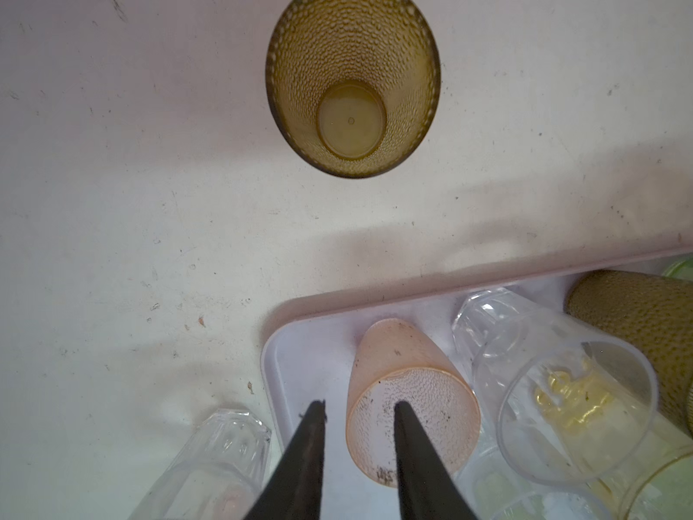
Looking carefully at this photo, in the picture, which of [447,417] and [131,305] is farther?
[131,305]

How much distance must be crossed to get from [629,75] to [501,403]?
0.732ft

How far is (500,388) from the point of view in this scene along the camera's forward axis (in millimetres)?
146

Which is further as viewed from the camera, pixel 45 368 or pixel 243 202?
pixel 45 368

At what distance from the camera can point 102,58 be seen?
0.187 meters

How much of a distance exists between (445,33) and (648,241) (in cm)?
21.2

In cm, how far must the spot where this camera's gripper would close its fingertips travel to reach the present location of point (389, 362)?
6.6

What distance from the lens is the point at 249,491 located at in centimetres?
19.5

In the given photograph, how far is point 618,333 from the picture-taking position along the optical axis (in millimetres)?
169

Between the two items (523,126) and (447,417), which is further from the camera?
(523,126)

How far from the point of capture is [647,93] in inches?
7.52

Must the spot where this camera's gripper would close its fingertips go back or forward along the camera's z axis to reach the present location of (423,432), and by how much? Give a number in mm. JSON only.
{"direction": "back", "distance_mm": 17}

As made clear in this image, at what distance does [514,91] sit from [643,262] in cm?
15.9

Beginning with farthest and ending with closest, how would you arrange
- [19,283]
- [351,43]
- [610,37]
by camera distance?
[19,283], [610,37], [351,43]

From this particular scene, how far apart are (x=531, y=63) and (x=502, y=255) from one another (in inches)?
4.86

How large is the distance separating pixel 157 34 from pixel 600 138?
302mm

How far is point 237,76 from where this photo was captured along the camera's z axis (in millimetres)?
189

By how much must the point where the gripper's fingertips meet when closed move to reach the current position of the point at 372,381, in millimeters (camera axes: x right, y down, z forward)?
(10, 10, 58)

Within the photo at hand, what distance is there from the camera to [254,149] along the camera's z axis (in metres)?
0.199

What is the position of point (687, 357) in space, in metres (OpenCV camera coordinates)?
(0.164, 0.044, 0.133)

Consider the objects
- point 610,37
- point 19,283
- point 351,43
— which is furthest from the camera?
point 19,283

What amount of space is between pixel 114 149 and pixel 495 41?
0.260 m

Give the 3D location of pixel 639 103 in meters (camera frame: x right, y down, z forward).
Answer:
(0.205, -0.102, 0.193)

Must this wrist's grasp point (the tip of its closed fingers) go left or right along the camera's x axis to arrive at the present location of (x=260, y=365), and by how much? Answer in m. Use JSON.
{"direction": "left", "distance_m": 0.067}

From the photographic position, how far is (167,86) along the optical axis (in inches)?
7.51

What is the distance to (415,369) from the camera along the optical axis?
0.149 metres

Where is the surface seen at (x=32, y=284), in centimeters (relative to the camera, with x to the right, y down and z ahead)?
(-22.6, 1.6, 22.0)
